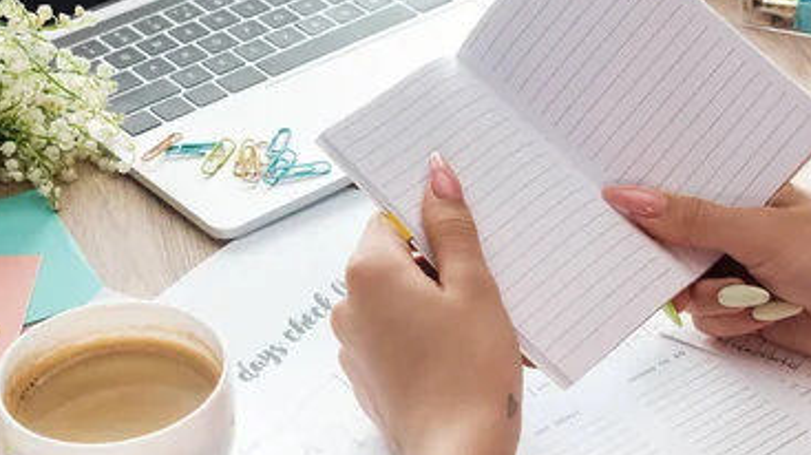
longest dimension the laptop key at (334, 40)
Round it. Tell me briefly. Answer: Somewhere around 4 inches.
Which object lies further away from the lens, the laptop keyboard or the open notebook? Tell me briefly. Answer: The laptop keyboard is deeper.
